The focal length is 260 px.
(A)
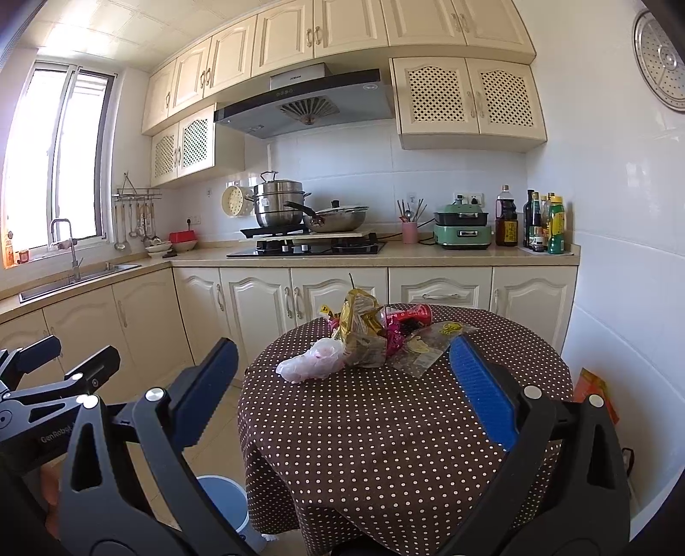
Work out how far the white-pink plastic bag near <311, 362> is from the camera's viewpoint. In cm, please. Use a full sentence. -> The white-pink plastic bag near <311, 362> has a depth from the camera of 35.9 cm.
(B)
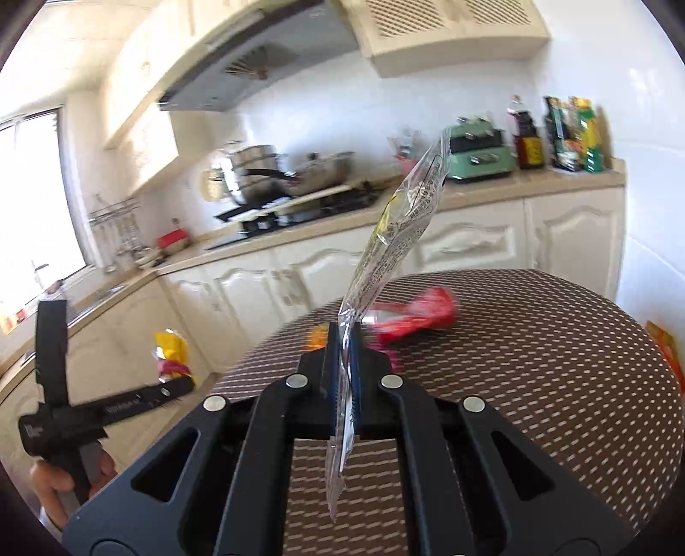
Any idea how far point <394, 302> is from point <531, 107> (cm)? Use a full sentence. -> Point <394, 302> and point <531, 107> are 122.5 cm apart.
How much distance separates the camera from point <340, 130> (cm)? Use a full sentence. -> The estimated depth of point <340, 130> from the camera is 117.5 cm.
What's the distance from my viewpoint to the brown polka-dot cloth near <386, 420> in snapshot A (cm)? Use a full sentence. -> From the lens, the brown polka-dot cloth near <386, 420> in snapshot A is about 28.7 cm away.
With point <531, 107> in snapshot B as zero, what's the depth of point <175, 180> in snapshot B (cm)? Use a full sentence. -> The extra depth of point <175, 180> in snapshot B over point <531, 107> in snapshot B is 73.6 cm.
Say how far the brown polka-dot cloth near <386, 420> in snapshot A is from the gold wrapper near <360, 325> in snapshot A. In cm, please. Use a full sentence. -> From the brown polka-dot cloth near <386, 420> in snapshot A to the gold wrapper near <360, 325> in snapshot A it is 16.1 cm.
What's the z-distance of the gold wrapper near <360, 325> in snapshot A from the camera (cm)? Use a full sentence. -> The gold wrapper near <360, 325> in snapshot A appears at a camera distance of 41.2 cm.
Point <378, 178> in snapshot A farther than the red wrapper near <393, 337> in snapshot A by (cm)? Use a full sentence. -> The depth of point <378, 178> in snapshot A minus the depth of the red wrapper near <393, 337> in snapshot A comes out to 102.1 cm.
